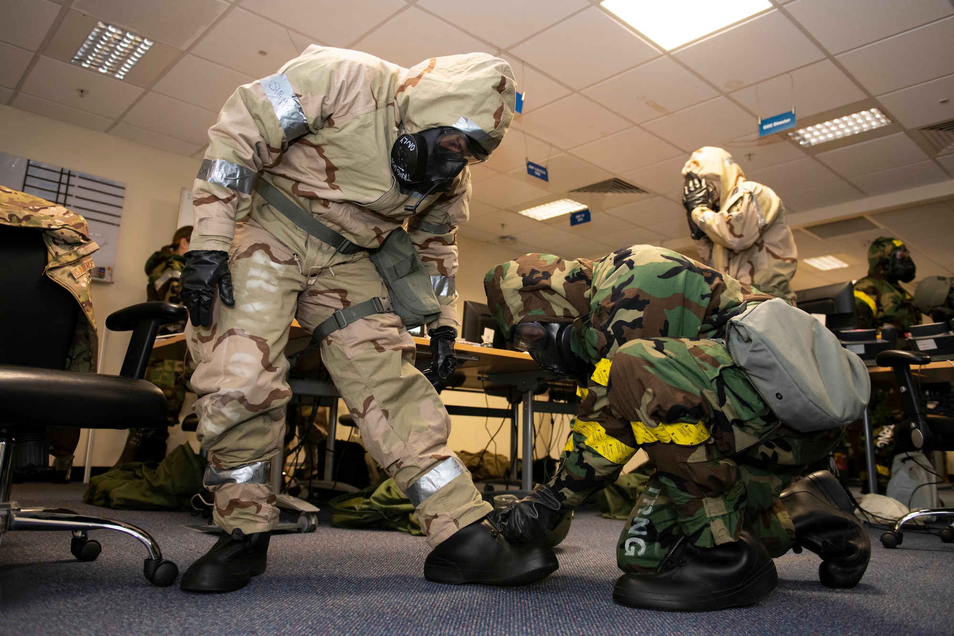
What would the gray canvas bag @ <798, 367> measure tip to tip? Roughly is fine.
Probably 0.4 meters.
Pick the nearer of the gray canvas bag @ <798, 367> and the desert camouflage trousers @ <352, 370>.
the gray canvas bag
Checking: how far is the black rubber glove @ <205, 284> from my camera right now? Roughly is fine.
Somewhere near 1.9 meters.
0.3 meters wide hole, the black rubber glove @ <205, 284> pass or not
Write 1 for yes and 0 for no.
1
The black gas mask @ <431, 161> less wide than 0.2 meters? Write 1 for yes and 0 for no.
1
